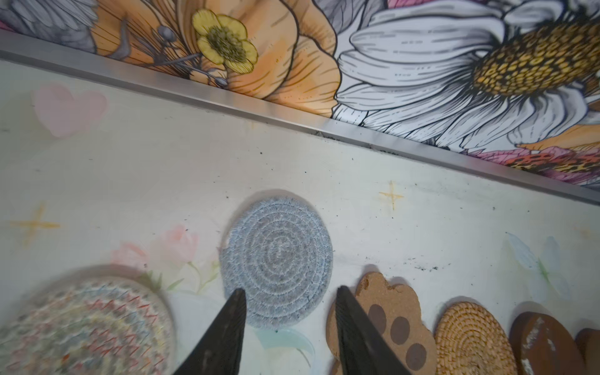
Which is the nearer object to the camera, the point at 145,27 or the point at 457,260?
the point at 145,27

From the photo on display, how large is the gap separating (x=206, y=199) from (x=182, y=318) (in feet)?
0.30

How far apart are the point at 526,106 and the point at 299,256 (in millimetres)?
301

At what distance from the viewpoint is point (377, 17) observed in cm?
16.8

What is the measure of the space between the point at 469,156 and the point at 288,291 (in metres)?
0.36

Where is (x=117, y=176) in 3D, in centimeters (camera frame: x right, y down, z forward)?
(-15.0, -0.4, 18.1)

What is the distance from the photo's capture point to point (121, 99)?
0.20 m

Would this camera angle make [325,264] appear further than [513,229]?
No

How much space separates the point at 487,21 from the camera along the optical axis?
16.3 centimetres

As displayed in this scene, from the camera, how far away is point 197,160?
20.4cm

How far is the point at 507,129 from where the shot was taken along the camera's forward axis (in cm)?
28.0

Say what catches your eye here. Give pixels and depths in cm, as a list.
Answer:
- metal rail (292, 119): 26.2 cm

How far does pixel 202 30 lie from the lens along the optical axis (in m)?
0.19

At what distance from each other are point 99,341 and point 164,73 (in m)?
0.23

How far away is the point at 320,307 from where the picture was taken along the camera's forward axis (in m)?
0.20

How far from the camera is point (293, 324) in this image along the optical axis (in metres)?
0.18

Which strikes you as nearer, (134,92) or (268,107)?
(134,92)

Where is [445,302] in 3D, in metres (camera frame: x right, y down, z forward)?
(0.172, 0.127, 0.235)
